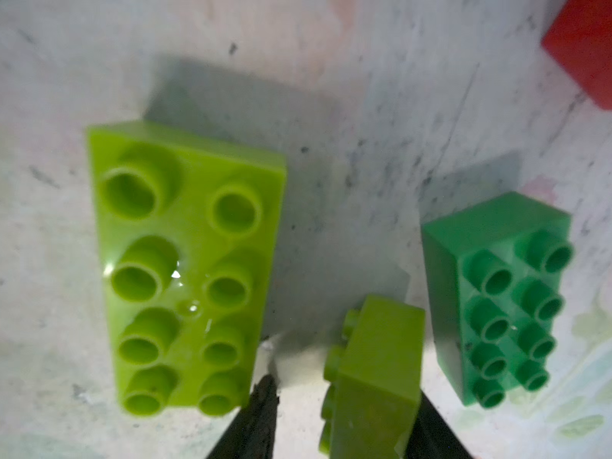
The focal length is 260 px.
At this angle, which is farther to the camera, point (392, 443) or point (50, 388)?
point (50, 388)

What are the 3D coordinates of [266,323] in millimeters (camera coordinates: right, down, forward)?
(-13, 29, 87)

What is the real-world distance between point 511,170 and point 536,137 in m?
0.010

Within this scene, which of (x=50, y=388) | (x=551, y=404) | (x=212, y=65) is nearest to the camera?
(x=212, y=65)

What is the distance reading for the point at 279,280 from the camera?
0.081 meters

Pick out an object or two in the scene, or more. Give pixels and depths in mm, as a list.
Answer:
- flat lime-green studded plastic brick (186, 266): 55 mm

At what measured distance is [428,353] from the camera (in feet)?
0.328

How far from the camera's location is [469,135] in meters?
0.068

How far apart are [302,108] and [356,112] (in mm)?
13

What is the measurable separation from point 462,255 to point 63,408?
13.5 centimetres

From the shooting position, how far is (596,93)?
0.063m

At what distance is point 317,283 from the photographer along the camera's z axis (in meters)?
0.082

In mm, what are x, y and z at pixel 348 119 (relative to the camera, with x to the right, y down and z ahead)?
(11, -26, 65)

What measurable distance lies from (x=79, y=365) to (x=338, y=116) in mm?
106

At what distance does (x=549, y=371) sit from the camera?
11.5 cm

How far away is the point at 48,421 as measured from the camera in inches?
3.77

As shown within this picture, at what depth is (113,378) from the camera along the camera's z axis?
0.091 m

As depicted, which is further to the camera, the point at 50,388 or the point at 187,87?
the point at 50,388
